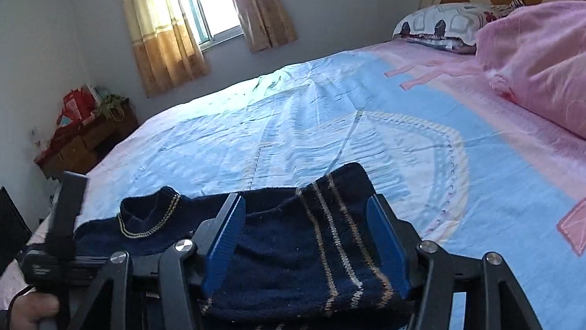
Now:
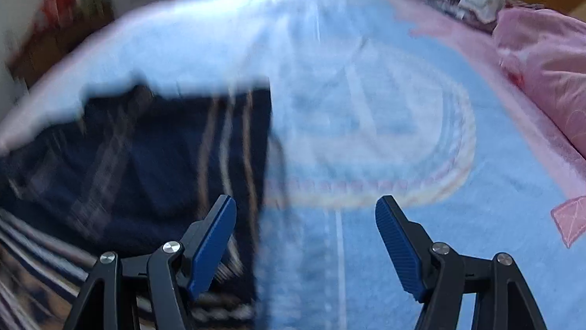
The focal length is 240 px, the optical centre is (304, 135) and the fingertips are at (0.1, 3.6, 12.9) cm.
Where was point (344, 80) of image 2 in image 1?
[342, 162]
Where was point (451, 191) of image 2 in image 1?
[442, 242]
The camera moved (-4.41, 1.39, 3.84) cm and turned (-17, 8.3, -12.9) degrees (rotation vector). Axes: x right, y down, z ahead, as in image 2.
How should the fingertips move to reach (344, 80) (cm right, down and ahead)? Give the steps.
Same point in image 1: (342, 162)
Lens distortion: small
With the camera's turn undone = (342, 162) rotated by (17, -8.3, 12.9) degrees = (308, 95)
Parallax in x = 308 − 344 = -36 px
Pixels from centre = 308 − 304 = 4 px
Depth = (focal length × move right − pixels from centre × move ahead) ÷ parallax = (240 × (-4.41) − 4 × 3.84) ÷ (-36) = (-1058.4 − 15.36) ÷ (-36) = -1073.76 ÷ (-36) = 29.8 cm
Right of the camera ≈ 5.2 cm
Down from the camera ≈ -7.1 cm
Offset = (right, down, depth) − fingertips = (5.2, -7.1, 29.8) − (0.1, 3.6, 12.9) = (5.1, -10.7, 16.9) cm
Would closing now pinch that exact spot? no
